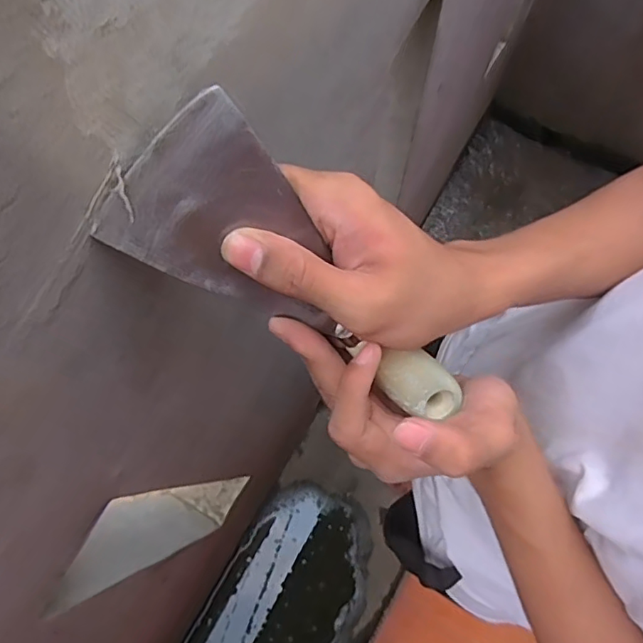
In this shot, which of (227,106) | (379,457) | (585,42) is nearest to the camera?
(227,106)

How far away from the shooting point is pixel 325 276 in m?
0.229

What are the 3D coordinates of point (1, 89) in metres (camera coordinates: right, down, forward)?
(-0.083, -0.060, 0.146)

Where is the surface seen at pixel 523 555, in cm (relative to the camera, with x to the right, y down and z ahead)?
(12.5, 14.5, 34.4)

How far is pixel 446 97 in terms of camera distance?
1.315 meters

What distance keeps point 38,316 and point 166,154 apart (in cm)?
7.6

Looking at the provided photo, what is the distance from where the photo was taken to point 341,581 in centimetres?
144.2

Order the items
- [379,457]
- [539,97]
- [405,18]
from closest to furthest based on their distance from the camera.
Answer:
[379,457], [405,18], [539,97]

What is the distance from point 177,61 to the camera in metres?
0.207

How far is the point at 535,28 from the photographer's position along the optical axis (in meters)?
1.311

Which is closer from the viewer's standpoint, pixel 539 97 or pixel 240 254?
pixel 240 254

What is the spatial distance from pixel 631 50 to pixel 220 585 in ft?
5.297

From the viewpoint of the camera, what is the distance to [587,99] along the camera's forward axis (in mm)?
1424

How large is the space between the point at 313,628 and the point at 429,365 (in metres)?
1.348

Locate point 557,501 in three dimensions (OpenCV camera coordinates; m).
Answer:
(0.138, 0.105, 0.325)

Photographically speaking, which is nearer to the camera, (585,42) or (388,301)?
(388,301)

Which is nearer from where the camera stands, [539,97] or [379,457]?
[379,457]

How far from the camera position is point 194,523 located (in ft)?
3.038

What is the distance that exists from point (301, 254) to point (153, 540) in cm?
57.6

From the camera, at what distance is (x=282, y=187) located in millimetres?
230

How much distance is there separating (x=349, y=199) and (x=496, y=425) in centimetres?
12.8

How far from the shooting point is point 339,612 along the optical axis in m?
1.421

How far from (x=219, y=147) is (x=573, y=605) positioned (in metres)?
0.331
